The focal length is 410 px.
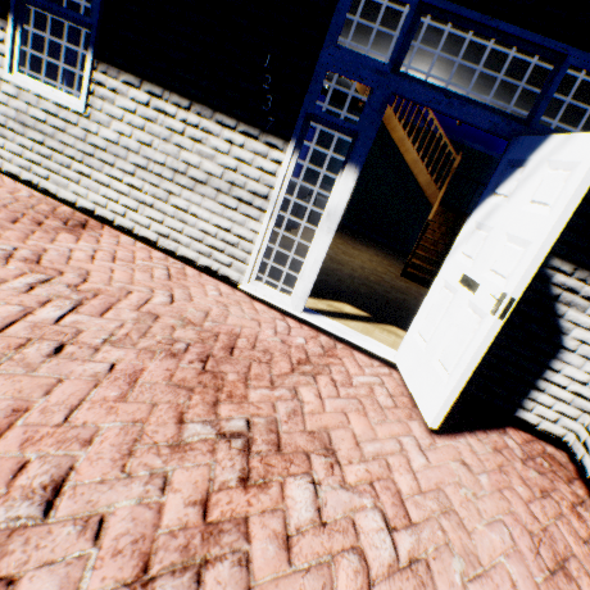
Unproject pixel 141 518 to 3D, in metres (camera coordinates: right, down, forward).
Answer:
(-0.62, 0.90, 1.58)

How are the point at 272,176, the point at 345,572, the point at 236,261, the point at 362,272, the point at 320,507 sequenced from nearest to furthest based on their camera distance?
the point at 345,572 → the point at 320,507 → the point at 272,176 → the point at 236,261 → the point at 362,272

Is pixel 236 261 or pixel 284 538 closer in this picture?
pixel 284 538

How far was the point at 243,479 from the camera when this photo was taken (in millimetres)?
1983

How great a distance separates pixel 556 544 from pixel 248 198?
3.85 metres

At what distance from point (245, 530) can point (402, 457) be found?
1.40 meters

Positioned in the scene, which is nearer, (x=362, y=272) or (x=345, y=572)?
(x=345, y=572)

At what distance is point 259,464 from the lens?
2.12 meters

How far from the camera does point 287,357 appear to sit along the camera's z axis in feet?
11.6

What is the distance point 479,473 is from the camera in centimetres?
290

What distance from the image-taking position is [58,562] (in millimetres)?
1319

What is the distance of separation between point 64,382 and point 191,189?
279cm

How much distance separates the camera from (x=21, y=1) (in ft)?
15.3

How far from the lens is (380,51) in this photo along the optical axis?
21.8ft

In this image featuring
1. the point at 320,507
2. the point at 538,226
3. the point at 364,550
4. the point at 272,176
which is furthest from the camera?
the point at 272,176

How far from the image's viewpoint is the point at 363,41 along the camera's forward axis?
6.53 meters

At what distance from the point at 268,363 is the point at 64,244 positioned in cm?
225

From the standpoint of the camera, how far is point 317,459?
235cm

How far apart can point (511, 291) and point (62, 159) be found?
482 cm

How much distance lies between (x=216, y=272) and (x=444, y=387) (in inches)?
106

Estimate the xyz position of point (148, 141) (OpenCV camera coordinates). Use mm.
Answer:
(-1518, -1558, 4539)

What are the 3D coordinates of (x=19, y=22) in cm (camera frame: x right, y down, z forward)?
(-284, -278, 472)

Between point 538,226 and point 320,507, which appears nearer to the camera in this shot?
point 320,507
